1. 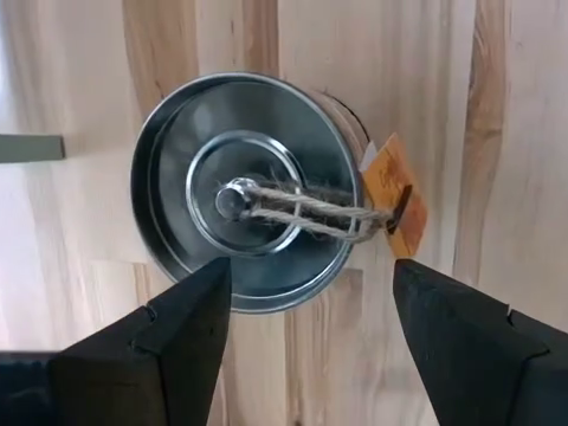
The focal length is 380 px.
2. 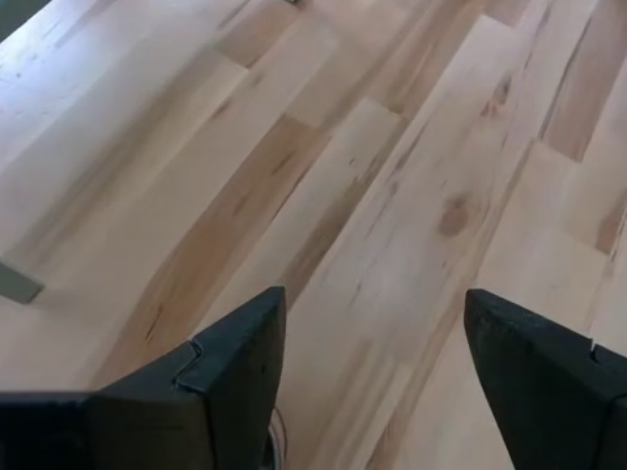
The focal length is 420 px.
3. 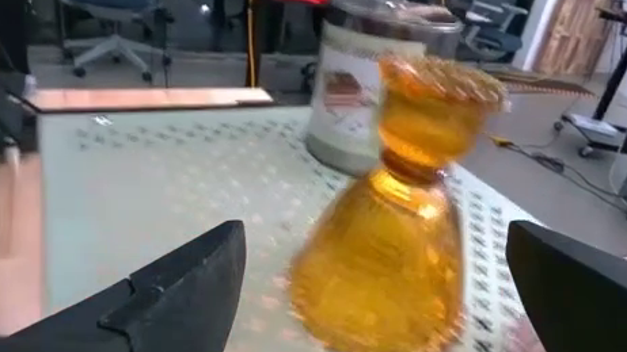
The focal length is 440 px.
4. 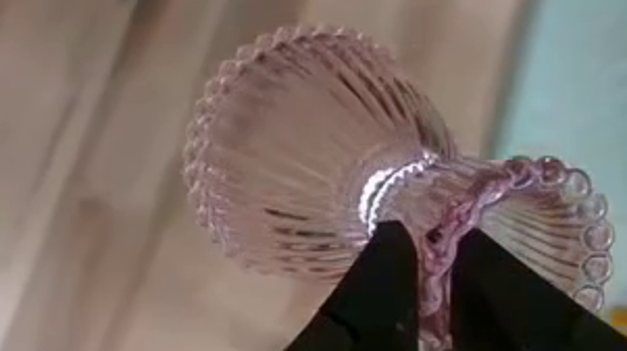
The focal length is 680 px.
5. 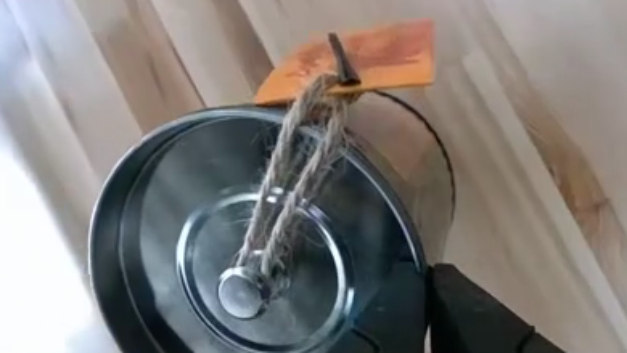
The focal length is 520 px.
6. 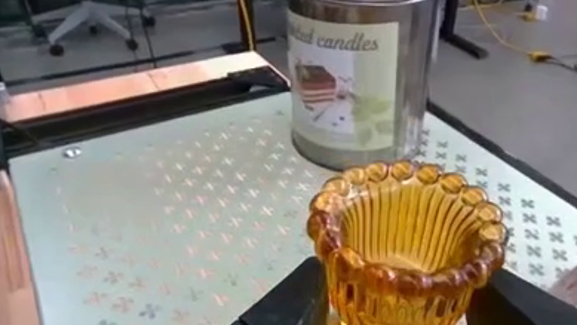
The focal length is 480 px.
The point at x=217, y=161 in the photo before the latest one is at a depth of 0.118 meters.
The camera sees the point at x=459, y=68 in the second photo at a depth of 0.358 meters.
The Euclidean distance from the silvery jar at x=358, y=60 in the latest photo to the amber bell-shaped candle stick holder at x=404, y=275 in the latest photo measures 0.161 meters.
